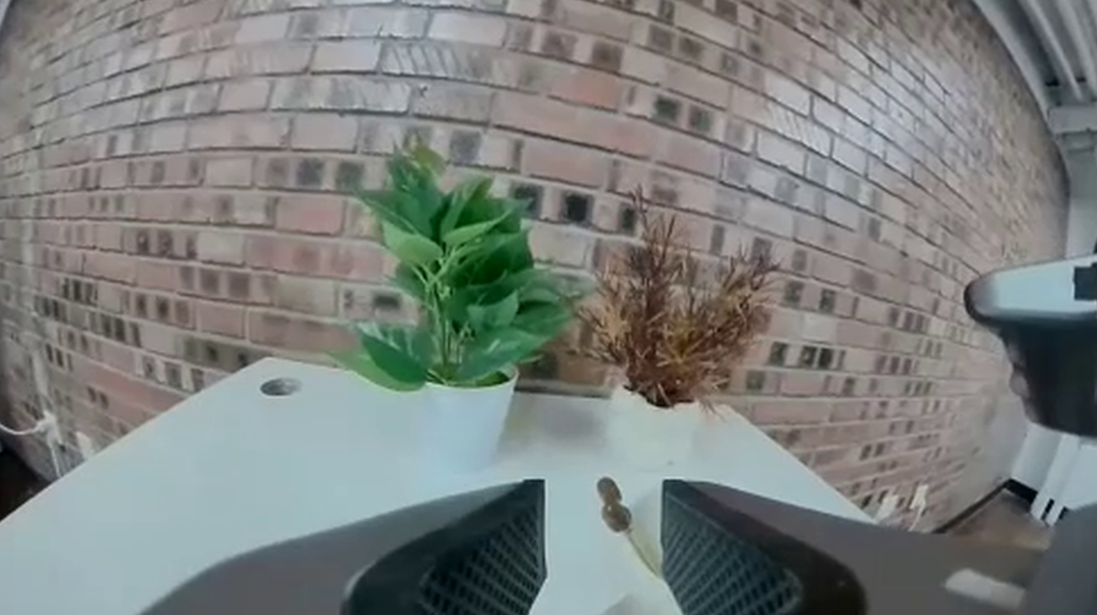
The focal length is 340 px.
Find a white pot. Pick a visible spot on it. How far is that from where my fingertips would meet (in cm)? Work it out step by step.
Where the fingertips would meet: at (622, 483), depth ≈ 11.0 cm
White pot: at (464, 423), depth ≈ 28.5 cm
Forward = object depth - fingertip depth = 28.5 - 11.0 = 17.5 cm
Right of the fingertips ≈ -12.7 cm
Down from the fingertips ≈ 3.3 cm
Total distance = sqrt(forward^2 + right^2 + down^2) = sqrt(17.5^2 + (-12.7)^2 + 3.3^2) = 21.9 cm
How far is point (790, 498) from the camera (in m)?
0.341
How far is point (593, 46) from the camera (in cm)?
43.0
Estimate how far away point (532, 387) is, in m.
0.517
